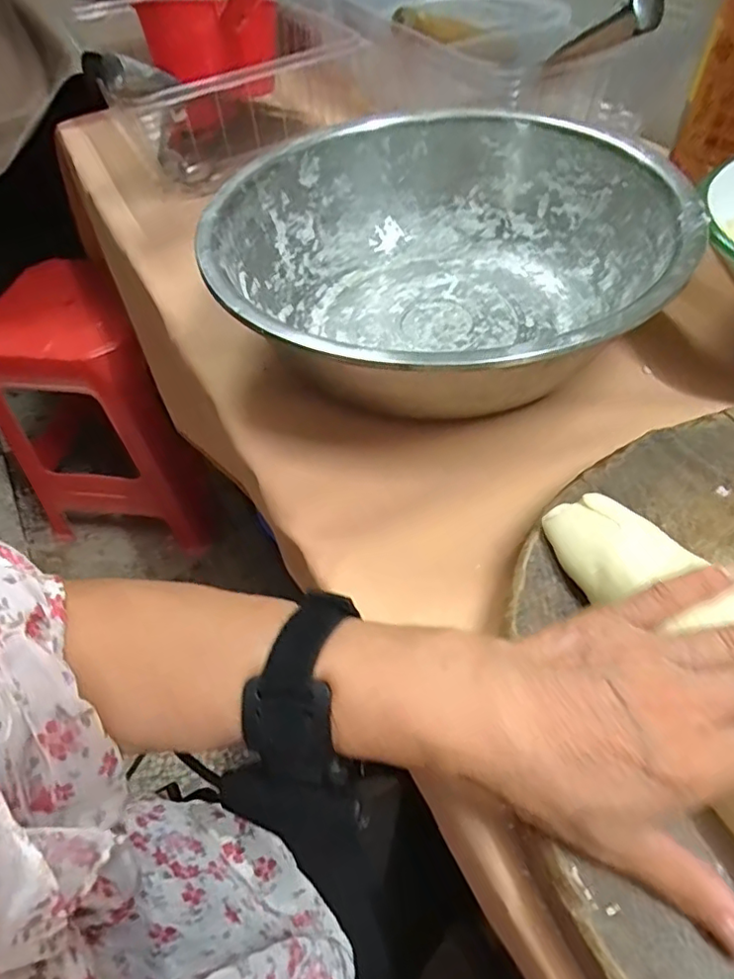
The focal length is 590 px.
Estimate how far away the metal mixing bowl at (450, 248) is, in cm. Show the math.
Endpoints: (194, 251), (706, 251)
Actual span ~ 39.4 cm
Span in pixels = 706 - 194 = 512 px
Distance from the camera = focal length * actual span / span in pixels = 590 * 39.4 / 512 = 45.4 cm
